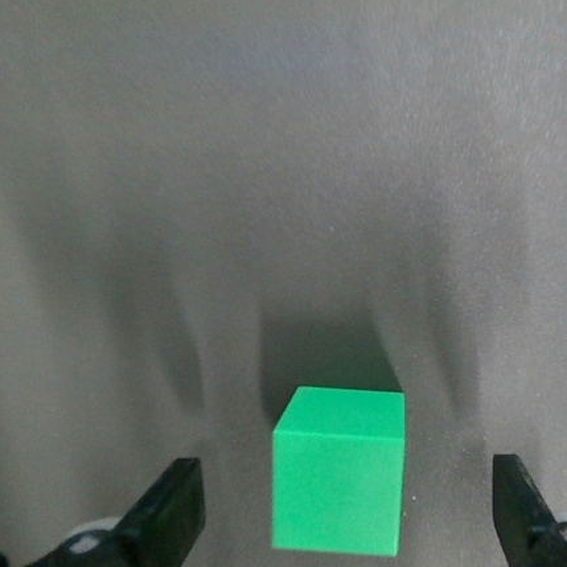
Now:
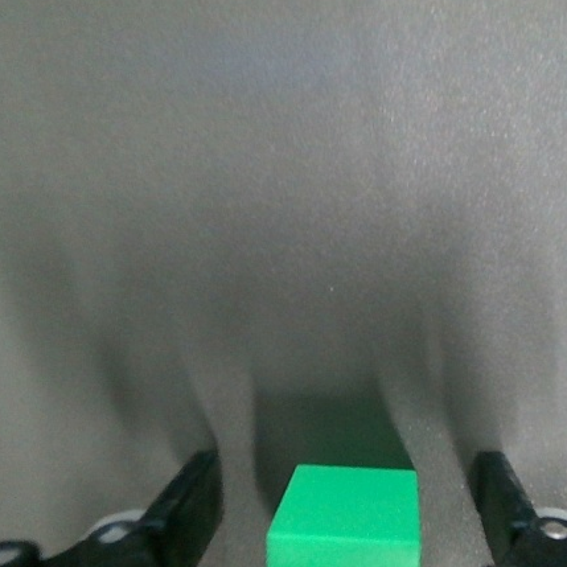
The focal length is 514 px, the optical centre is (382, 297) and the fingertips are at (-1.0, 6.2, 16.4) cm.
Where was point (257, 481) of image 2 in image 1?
[262, 401]
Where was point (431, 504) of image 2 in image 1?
[416, 423]
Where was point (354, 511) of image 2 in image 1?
[350, 418]
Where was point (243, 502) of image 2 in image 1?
[251, 420]
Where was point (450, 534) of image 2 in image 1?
[432, 450]
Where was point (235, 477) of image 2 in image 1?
[244, 397]
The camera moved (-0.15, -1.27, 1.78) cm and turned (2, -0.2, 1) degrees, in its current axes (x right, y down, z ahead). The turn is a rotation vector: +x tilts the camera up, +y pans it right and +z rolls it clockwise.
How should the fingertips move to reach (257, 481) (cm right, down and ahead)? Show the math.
Same point in image 1: (262, 401)
Lens distortion: small
Corrected for the turn = (262, 401) rotated by (-2, 0.2, -1) degrees = (265, 422)
Parallax in y = 422 − 481 = -59 px
Pixels from centre = 422 − 297 = 125 px
Depth = (focal length × move down − pixels from centre × move ahead) / parallax = (514 × (-1.27) − 125 × 1.78) / (-59) = (-652.78 − 222.5) / (-59) = -875.28 / (-59) = 14.8 cm
Right of the camera = (x − centre x) × depth / focal length = (257 − 382) × 14.8 / 514 = -3.6 cm
Down from the camera = (y − centre y) × depth / focal length = (481 − 297) × 14.8 / 514 = 5.3 cm
From the fingertips = (right, down, depth) − fingertips = (-3.6, 5.3, 14.8) − (-1.0, 6.2, 16.4) = (-2.6, -0.9, -1.6) cm
Is that point where the fingertips would close? maybe
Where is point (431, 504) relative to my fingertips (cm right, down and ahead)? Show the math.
Same point in image 1: (416, 423)
Lens distortion: small
Corrected for the turn = (416, 423) rotated by (-2, 0.2, -1) degrees = (420, 442)
Parallax in y = 442 − 504 = -62 px
Pixels from centre = 442 − 297 = 145 px
Depth = (focal length × move down − pixels from centre × move ahead) / parallax = (514 × (-1.27) − 145 × 1.78) / (-62) = (-652.78 − 258.1) / (-62) = -910.88 / (-62) = 14.7 cm
Right of the camera = (x − centre x) × depth / focal length = (431 − 382) × 14.7 / 514 = 1.4 cm
Down from the camera = (y − centre y) × depth / focal length = (504 − 297) × 14.7 / 514 = 5.9 cm
From the fingertips = (right, down, depth) − fingertips = (1.4, 5.9, 14.7) − (-1.0, 6.2, 16.4) = (2.4, -0.3, -1.7) cm
Is that point where the fingertips would close? maybe
